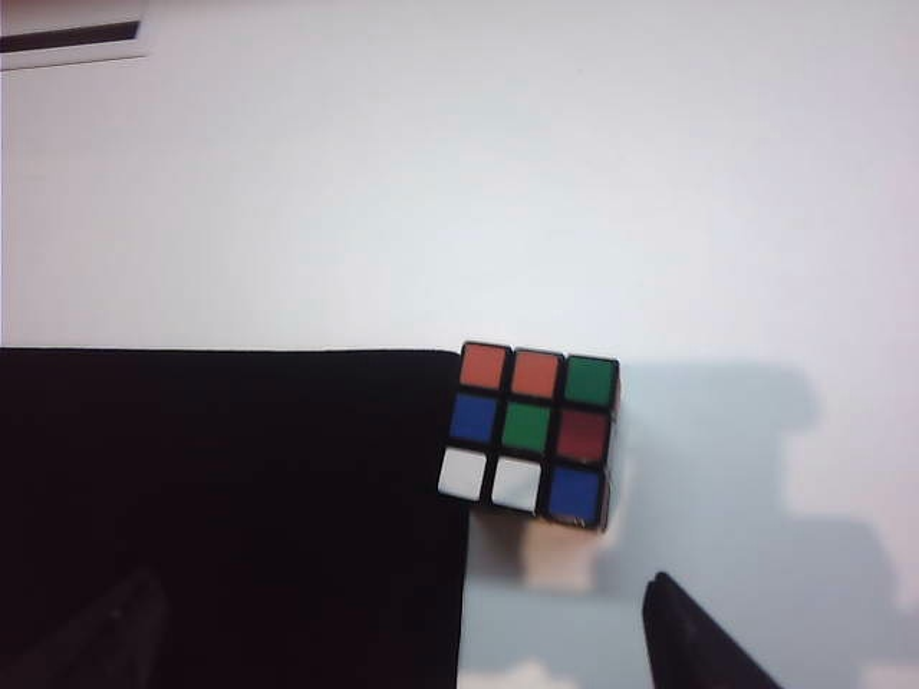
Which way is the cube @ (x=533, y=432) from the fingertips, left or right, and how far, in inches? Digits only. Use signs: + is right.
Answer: +1.2
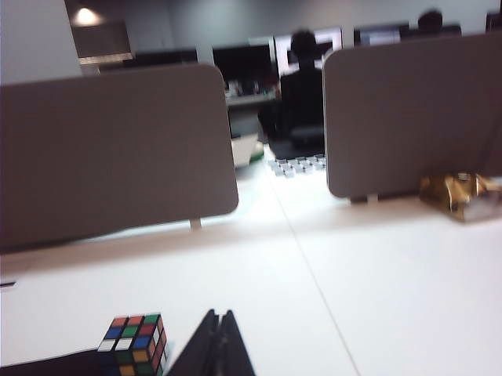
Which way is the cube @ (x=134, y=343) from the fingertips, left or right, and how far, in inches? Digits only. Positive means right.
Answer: -4.9
